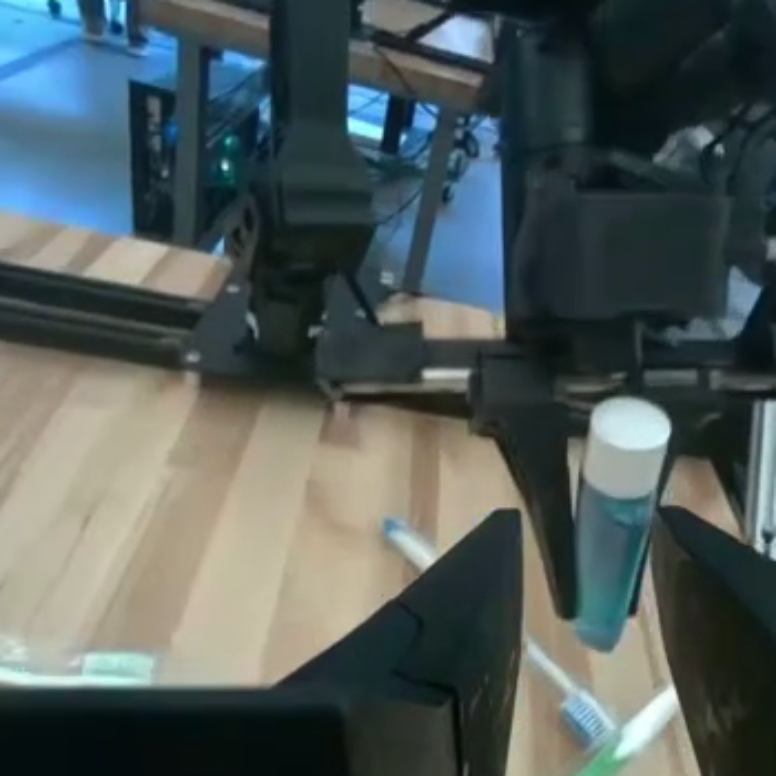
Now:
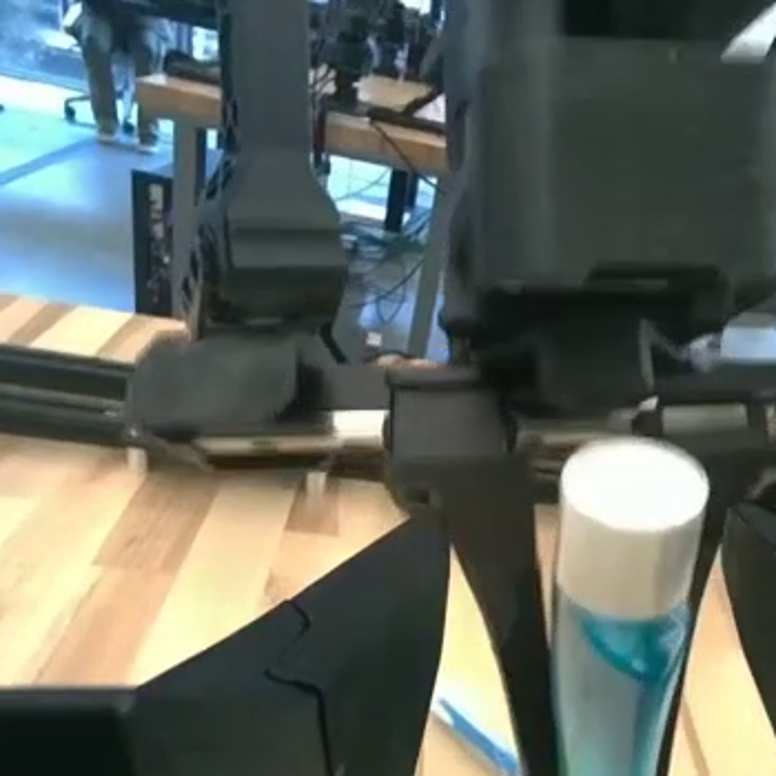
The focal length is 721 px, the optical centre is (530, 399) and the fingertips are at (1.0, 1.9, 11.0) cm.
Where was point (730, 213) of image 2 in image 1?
[690, 284]
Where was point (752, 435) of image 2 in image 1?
[700, 390]
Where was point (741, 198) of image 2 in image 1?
[697, 276]
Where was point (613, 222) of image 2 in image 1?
[626, 290]
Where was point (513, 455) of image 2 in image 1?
[553, 400]
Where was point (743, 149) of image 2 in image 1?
[699, 251]
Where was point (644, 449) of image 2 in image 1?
[637, 404]
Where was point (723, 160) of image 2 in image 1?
[687, 258]
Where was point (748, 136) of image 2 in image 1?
[702, 244]
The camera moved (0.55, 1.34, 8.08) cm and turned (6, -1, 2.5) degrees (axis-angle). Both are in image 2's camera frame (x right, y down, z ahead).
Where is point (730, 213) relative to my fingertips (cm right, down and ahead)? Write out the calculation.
Match in image 1: (690, 284)
Lens distortion: small
Without the rotation = (690, 284) rotated by (-6, 1, -2.5) degrees = (698, 353)
Parallax in y = 353 − 213 = 140 px
Pixels from centre = 353 − 399 = -46 px
Depth = (focal length × move down − pixels from centre × move ahead) / parallax = (721 × 1.34 − (-46) × 8.08) / 140 = (966.14 − (-371.68)) / 140 = 1337.82 / 140 = 9.6 cm
Right of the camera = (x − centre x) × depth / focal length = (730 − 530) × 9.6 / 721 = 2.7 cm
Down from the camera = (y − centre y) × depth / focal length = (213 − 399) × 9.6 / 721 = -2.5 cm
Offset = (right, down, depth) − fingertips = (2.7, -2.5, 9.6) − (1.0, 1.9, 11.0) = (1.7, -4.4, -1.4) cm
If I closed now, would that point be between the fingertips? no
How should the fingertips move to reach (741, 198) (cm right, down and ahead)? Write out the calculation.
Match in image 1: (697, 276)
Lens distortion: small
Without the rotation = (697, 276) rotated by (-6, 1, -2.5) degrees = (704, 345)
Parallax in y = 345 − 198 = 147 px
Pixels from centre = 345 − 399 = -54 px
Depth = (focal length × move down − pixels from centre × move ahead) / parallax = (721 × 1.34 − (-54) × 8.08) / 147 = (966.14 − (-436.32)) / 147 = 1402.46 / 147 = 9.5 cm
Right of the camera = (x − centre x) × depth / focal length = (741 − 530) × 9.5 / 721 = 2.8 cm
Down from the camera = (y − centre y) × depth / focal length = (198 − 399) × 9.5 / 721 = -2.6 cm
Offset = (right, down, depth) − fingertips = (2.8, -2.6, 9.5) − (1.0, 1.9, 11.0) = (1.8, -4.5, -1.5) cm
If I closed now, would that point be between the fingertips? no
